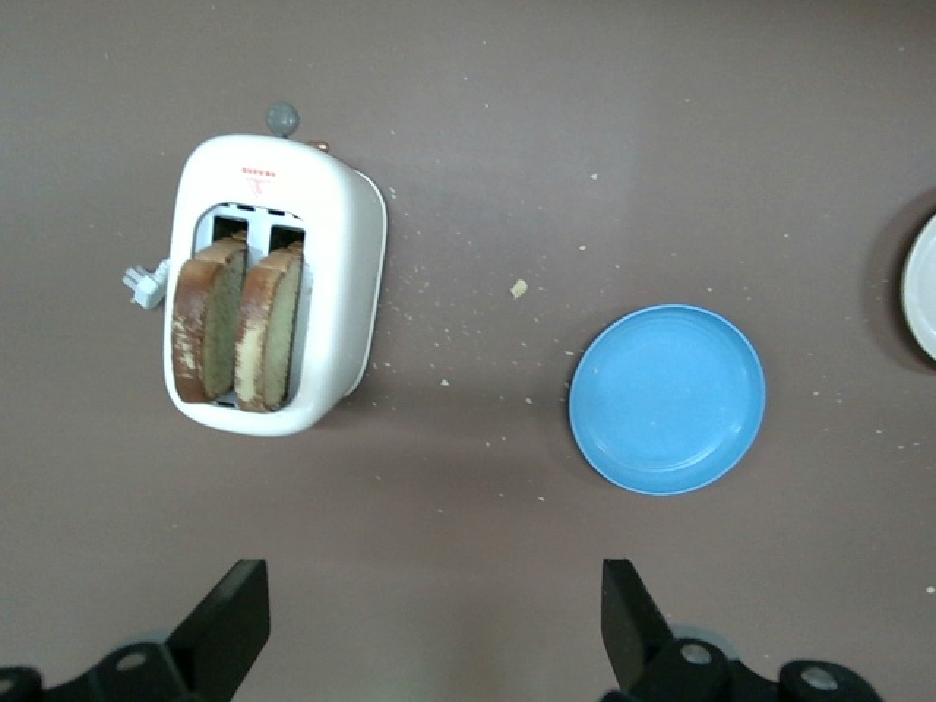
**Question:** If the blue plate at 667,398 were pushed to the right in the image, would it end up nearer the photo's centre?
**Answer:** no

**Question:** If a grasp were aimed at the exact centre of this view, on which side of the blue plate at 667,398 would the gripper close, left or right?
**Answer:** left

